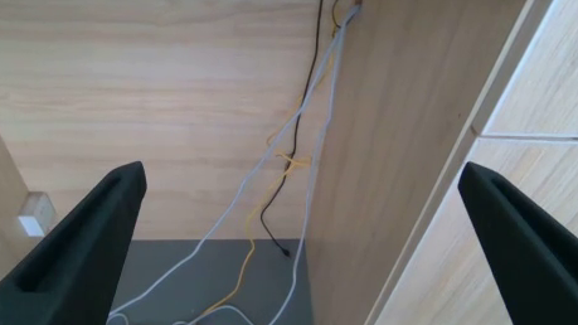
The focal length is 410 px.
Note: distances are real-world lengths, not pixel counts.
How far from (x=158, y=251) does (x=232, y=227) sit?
0.220m

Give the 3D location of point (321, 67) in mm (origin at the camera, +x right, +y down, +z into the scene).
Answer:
(64, -184, 858)

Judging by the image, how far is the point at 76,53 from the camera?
828 mm

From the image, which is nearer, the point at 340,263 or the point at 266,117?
the point at 340,263

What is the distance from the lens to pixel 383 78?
0.617 metres

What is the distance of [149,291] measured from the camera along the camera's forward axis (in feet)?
3.601

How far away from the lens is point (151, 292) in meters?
1.096

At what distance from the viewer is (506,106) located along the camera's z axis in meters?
0.350

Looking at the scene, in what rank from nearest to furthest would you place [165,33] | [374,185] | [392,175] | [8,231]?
[392,175]
[374,185]
[165,33]
[8,231]

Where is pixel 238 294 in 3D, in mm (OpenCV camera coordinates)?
(-133, 352, 1111)

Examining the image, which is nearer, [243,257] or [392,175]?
[392,175]

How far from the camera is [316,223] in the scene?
106.9 cm

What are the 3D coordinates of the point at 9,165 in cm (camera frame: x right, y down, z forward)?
(-63.6, 0.8, 95.5)

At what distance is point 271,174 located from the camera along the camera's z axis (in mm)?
1068

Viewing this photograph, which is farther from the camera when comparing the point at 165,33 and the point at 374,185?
the point at 165,33

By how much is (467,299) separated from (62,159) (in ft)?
2.981

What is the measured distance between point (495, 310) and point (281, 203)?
2.041ft

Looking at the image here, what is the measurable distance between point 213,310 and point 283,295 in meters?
0.189

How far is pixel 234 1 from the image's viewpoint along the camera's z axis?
786 mm

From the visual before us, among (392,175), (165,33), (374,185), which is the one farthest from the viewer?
(165,33)

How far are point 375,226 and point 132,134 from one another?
1.995 ft

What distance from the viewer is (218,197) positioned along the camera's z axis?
1114 millimetres

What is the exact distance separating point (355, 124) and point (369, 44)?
0.136 metres
